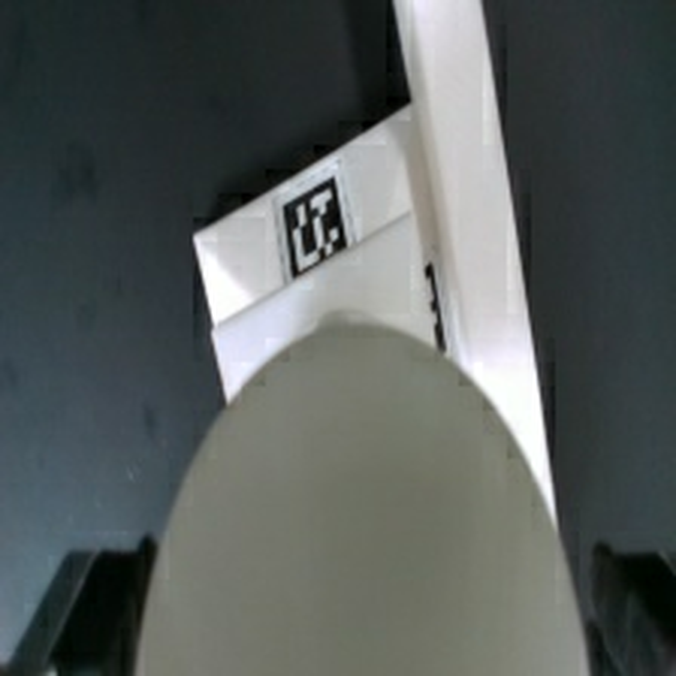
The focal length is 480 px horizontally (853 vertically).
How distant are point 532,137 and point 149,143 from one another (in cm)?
14.4

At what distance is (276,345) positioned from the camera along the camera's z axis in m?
0.12

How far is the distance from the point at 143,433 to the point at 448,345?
0.399 ft

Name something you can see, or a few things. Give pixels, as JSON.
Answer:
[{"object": "bulb", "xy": [363, 484]}]

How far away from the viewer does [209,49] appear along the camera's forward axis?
6.91 inches

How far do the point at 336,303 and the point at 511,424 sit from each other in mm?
74

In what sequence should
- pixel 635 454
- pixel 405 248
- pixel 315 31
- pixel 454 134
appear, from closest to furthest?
pixel 405 248
pixel 454 134
pixel 315 31
pixel 635 454

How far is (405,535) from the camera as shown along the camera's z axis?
0.06 metres

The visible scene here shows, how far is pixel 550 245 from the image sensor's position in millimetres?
186

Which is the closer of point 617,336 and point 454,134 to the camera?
point 454,134

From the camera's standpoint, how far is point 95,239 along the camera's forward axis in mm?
183

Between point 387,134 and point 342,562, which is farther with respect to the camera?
point 387,134

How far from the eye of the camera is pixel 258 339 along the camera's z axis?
0.12 m

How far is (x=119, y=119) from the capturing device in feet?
0.58

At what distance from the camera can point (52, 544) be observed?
0.20m

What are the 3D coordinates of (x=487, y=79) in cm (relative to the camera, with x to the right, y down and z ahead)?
(4.5, -4.4, 14.8)

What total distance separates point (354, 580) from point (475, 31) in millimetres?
116

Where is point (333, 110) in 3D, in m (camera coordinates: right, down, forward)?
(-0.004, -0.047, 0.179)
